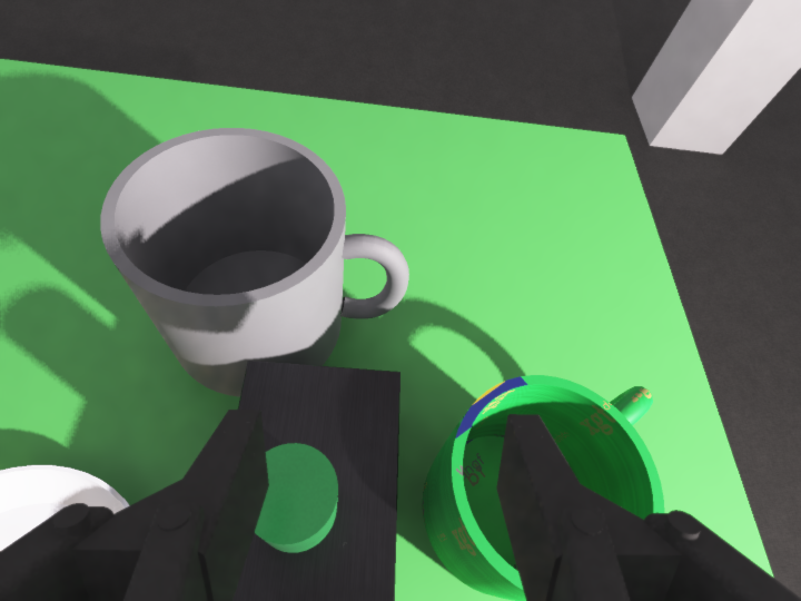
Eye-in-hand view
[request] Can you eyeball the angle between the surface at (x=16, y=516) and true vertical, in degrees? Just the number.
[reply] 90
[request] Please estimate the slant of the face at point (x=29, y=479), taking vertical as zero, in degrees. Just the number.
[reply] 33
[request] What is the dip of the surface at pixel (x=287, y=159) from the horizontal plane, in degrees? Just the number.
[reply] 90
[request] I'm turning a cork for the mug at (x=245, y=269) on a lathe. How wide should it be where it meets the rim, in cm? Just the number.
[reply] 7.7
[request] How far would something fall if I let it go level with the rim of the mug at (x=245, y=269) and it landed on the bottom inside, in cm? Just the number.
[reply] 7.8
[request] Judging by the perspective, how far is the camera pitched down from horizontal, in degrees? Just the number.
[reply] 58
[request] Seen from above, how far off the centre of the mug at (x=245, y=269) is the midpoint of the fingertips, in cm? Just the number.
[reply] 11.0
